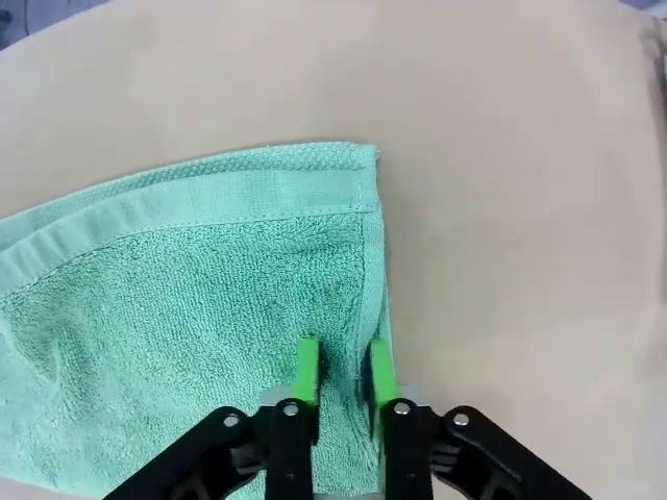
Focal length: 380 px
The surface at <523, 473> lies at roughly 72 mm from the camera.
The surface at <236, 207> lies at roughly 138 mm from the camera.
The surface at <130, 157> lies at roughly 144 mm from the camera.
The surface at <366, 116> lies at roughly 141 mm from the camera.
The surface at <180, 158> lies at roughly 144 mm from the camera.
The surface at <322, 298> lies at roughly 137 mm from the camera.
